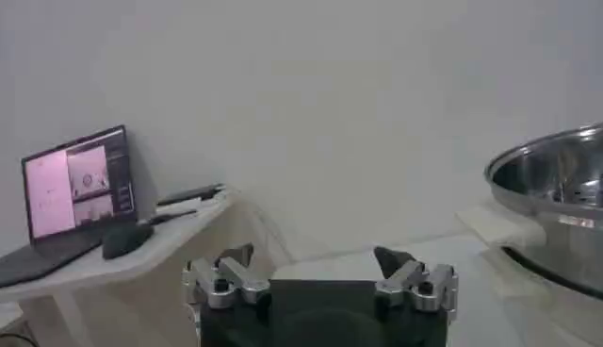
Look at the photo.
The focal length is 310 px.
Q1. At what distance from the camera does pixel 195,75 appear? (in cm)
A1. 74.4 centimeters

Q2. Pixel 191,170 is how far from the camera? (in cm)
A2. 80.3 centimeters

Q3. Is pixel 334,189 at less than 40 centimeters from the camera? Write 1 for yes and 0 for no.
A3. 0

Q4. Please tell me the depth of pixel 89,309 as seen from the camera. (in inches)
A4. 39.4 inches

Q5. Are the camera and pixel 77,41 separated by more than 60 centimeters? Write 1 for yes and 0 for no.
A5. 1

